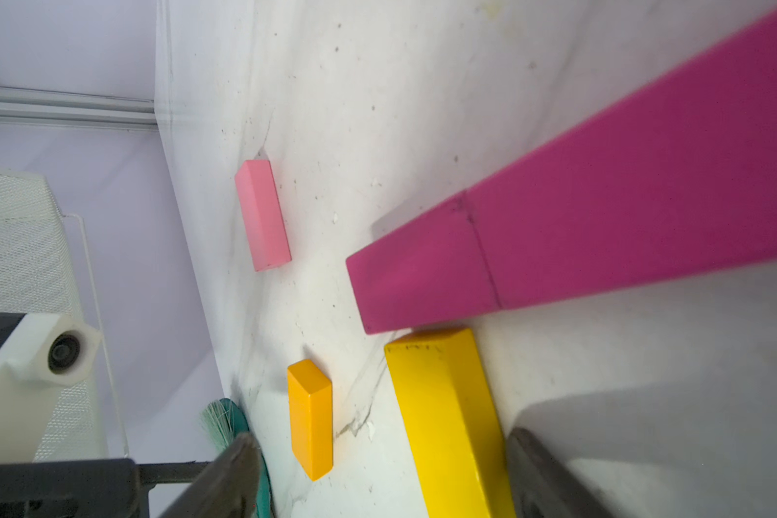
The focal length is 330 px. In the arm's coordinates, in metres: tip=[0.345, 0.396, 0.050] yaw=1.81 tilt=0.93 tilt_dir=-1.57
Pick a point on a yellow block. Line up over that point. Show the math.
Yellow block: at (450, 432)
Spot straight below the gripper: (428, 420)
Gap right in the image: about 0.009 m
Gap up in the image: about 0.002 m
Image right, in the arm's axes = (cos(yaw), sin(yaw)) = (cos(1.81), sin(1.81)) = (-0.237, 0.972)
Image up, in the arm's axes = (-sin(yaw), cos(yaw)) = (-0.972, -0.237)
Move = gap right * image right + gap up * image up = 0.009 * (-0.237, 0.972) + 0.002 * (-0.972, -0.237) = (-0.004, 0.008) m
Goal = tip + move = (0.345, 0.396) + (-0.004, 0.008) = (0.341, 0.404) m
Distance to move = sqrt((-0.004)^2 + 0.008^2) = 0.009 m
Lined up before moving (within 0.02 m)? 0.009 < 0.02, so yes
